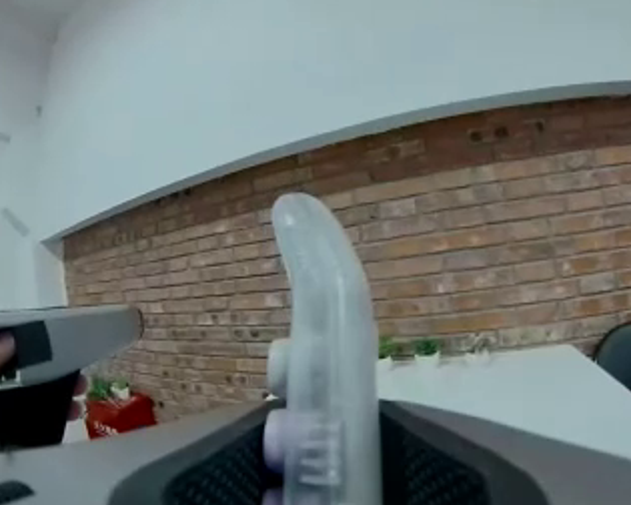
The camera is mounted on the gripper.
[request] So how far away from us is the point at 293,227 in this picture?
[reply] 105 millimeters or so.
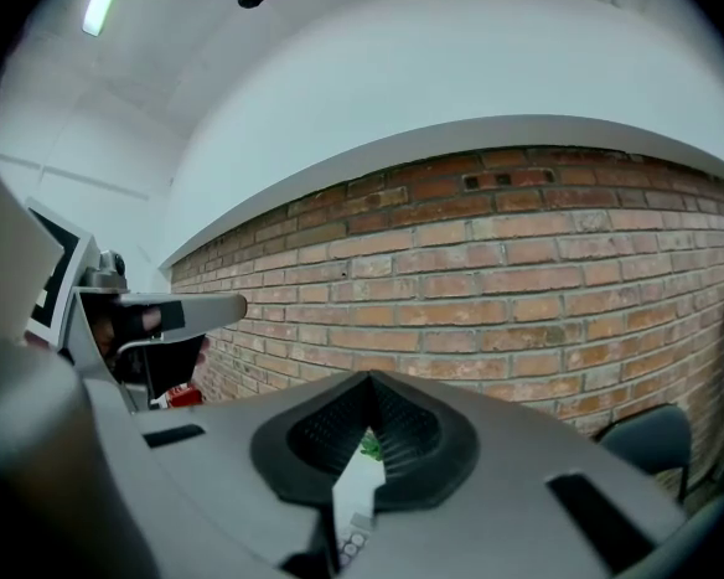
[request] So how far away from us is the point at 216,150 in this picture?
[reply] 688 millimeters or so.
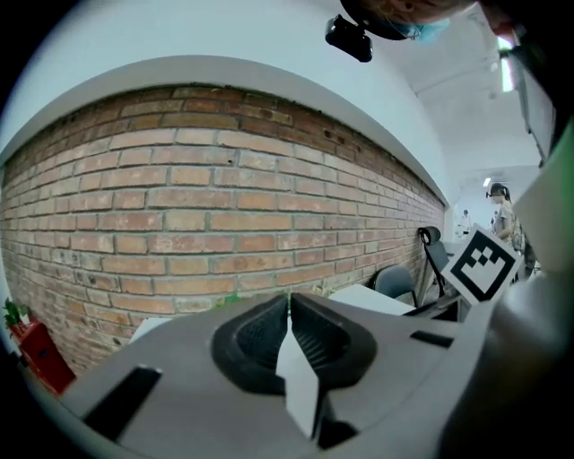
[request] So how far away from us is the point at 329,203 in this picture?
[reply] 463 millimeters or so.
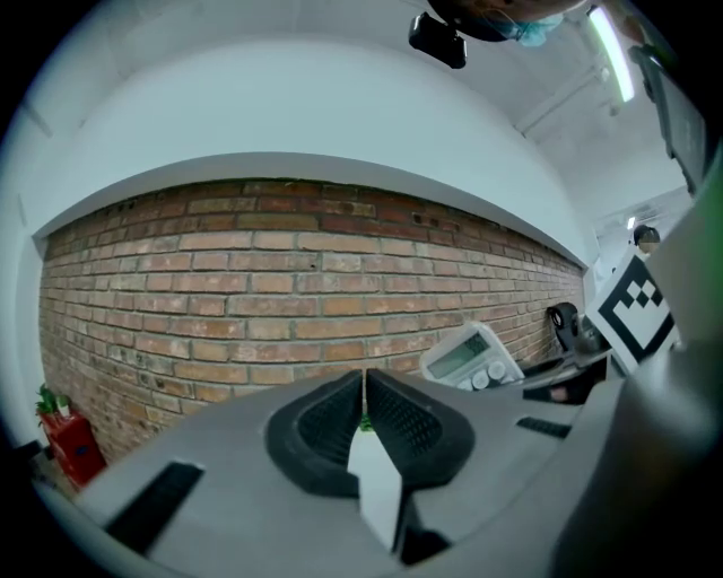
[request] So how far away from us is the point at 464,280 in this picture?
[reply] 563 millimeters or so.
